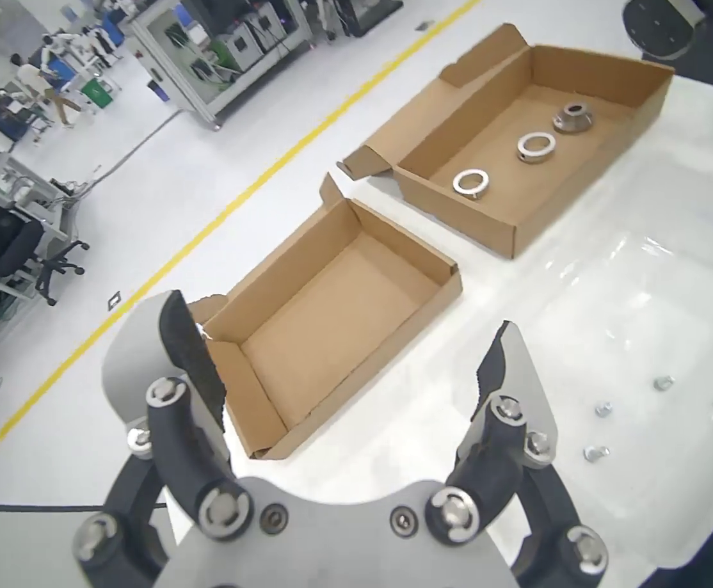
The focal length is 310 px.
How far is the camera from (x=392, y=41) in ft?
7.55

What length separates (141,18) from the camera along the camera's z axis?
2.03m

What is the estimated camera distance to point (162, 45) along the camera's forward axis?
221.6 cm

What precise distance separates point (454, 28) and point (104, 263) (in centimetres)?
315.1

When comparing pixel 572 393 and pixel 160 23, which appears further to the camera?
pixel 160 23

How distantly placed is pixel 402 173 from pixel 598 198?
0.845ft

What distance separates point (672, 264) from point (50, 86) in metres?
8.31

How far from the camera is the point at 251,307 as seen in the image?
487 mm

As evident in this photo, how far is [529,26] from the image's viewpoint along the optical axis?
1882mm

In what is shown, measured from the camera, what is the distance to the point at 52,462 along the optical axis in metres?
1.49

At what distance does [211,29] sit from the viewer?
2.58 meters

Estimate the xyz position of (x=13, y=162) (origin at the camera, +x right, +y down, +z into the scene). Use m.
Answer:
(-3.715, -1.452, 2.889)

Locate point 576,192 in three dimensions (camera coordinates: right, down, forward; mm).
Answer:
(278, -129, 395)

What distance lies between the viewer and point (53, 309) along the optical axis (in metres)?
2.29

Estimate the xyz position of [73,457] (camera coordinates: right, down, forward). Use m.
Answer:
(-1.541, 0.889, 1.453)

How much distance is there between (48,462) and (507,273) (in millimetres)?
2457

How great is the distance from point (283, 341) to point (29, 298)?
3523 millimetres

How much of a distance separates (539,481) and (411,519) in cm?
3.9

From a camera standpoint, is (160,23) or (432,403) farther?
(160,23)

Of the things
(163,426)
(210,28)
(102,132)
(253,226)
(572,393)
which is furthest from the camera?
(102,132)

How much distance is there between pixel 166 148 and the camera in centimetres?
294.8

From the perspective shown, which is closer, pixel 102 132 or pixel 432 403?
pixel 432 403

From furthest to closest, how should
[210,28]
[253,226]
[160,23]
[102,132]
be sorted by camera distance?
[102,132] > [210,28] > [160,23] > [253,226]
